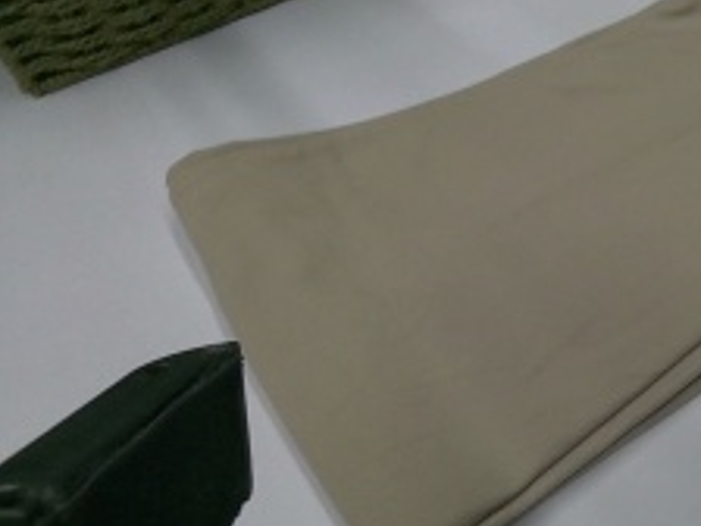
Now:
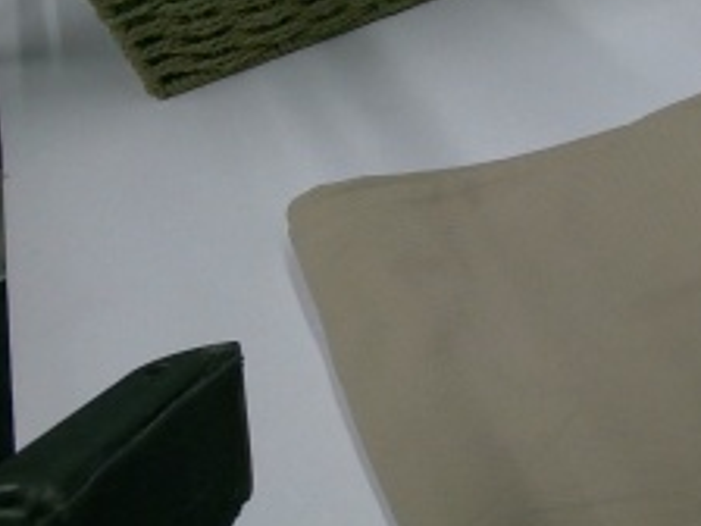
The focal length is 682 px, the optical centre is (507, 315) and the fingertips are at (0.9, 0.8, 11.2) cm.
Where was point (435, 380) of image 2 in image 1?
[307, 301]
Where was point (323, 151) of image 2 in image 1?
[198, 131]
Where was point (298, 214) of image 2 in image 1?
[176, 178]
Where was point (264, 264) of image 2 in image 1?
[147, 229]
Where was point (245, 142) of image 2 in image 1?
[123, 128]
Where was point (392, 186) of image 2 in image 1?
[261, 148]
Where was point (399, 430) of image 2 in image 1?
[277, 345]
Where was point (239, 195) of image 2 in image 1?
[119, 174]
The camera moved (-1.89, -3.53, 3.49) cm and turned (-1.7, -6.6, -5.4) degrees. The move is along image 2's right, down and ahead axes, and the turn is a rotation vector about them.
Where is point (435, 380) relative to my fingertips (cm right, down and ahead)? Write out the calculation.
Match in image 1: (307, 301)
Lens distortion: small
Without the rotation = (307, 301) rotated by (1.7, 6.6, 5.4) degrees = (393, 267)
Parallax in y = 267 - 380 = -113 px
Pixels from centre = 267 - 315 = -48 px
Depth = (focal length * move down - pixels from centre * move ahead) / parallax = (682 * (-3.53) - (-48) * 3.49) / (-113) = (-2407.46 - (-167.52)) / (-113) = -2239.94 / (-113) = 19.8 cm
Right of the camera = (x - centre x) * depth / focal length = (435 - 507) * 19.8 / 682 = -2.1 cm
Down from the camera = (y - centre y) * depth / focal length = (380 - 315) * 19.8 / 682 = 1.9 cm
From the fingertips = (right, down, depth) - fingertips = (-2.1, 1.9, 19.8) - (0.9, 0.8, 11.2) = (-3.0, 1.1, 8.6) cm
Between the fingers? no
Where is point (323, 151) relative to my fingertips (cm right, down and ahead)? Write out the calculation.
Match in image 1: (198, 131)
Lens distortion: small
Without the rotation = (198, 131) rotated by (1.7, 6.6, 5.4) degrees = (305, 94)
Parallax in y = 94 - 151 = -57 px
Pixels from centre = 94 - 315 = -221 px
Depth = (focal length * move down - pixels from centre * move ahead) / parallax = (682 * (-3.53) - (-221) * 3.49) / (-57) = (-2407.46 - (-771.29)) / (-57) = -1636.17 / (-57) = 28.7 cm
Right of the camera = (x - centre x) * depth / focal length = (323 - 507) * 28.7 / 682 = -7.7 cm
Down from the camera = (y - centre y) * depth / focal length = (151 - 315) * 28.7 / 682 = -6.9 cm
From the fingertips = (right, down, depth) - fingertips = (-7.7, -6.9, 28.7) - (0.9, 0.8, 11.2) = (-8.6, -7.7, 17.5) cm
Between the fingers? no
